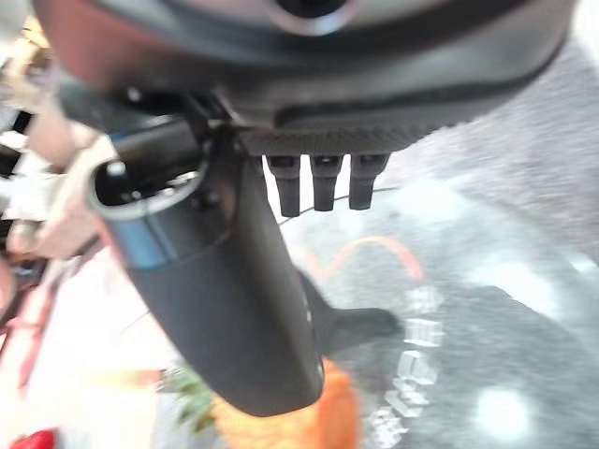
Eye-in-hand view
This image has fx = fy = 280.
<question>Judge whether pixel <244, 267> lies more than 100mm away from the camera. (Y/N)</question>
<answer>N</answer>
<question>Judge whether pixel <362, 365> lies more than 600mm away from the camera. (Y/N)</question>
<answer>N</answer>
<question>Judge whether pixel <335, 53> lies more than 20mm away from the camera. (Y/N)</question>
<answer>Y</answer>
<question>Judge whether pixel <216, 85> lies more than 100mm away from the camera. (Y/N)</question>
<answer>N</answer>
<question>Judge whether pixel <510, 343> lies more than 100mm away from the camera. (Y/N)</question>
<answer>Y</answer>
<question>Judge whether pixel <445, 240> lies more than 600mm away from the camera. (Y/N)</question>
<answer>N</answer>
